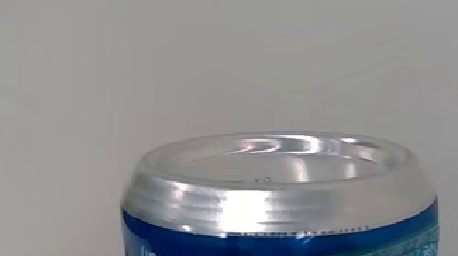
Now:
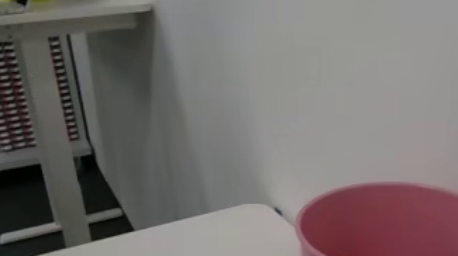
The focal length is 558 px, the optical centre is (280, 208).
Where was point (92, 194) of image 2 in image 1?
out of view
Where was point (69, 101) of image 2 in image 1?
out of view
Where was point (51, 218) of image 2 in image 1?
out of view
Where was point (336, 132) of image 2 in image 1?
out of view
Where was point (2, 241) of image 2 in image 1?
out of view
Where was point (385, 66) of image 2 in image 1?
[19, 57]
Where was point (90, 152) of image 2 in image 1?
out of view
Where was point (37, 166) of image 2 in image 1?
out of view
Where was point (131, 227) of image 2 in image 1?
out of view
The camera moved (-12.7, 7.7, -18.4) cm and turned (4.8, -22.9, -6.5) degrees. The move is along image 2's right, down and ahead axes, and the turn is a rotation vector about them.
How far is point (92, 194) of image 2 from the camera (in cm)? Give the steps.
In image 1: out of view, so can't triangulate
Depth by eye: about 308.8 cm
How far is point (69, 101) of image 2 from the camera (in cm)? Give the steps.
In image 1: out of view, so can't triangulate
Depth by eye: about 325.8 cm
